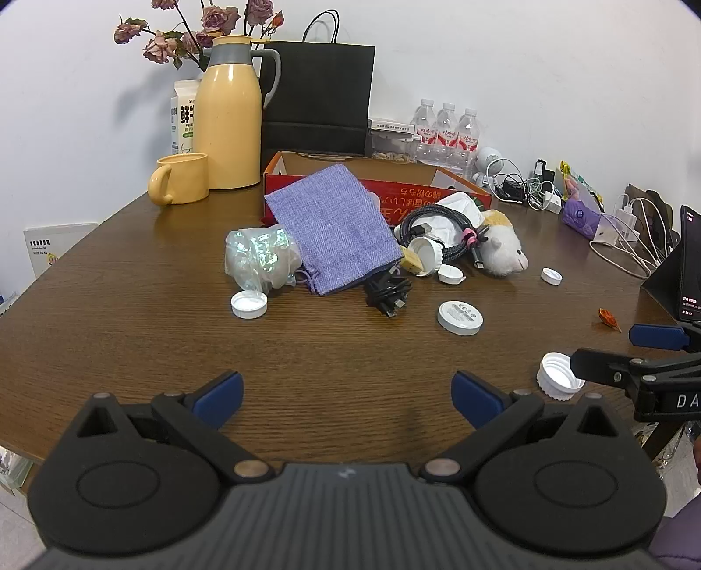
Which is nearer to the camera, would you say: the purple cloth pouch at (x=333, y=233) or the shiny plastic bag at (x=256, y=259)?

shiny plastic bag

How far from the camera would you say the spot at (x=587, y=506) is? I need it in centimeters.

3.8

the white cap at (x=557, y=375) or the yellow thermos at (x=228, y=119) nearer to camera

white cap

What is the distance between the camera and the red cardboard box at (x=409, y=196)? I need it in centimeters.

42.7

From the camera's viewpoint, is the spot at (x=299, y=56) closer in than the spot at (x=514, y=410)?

No.

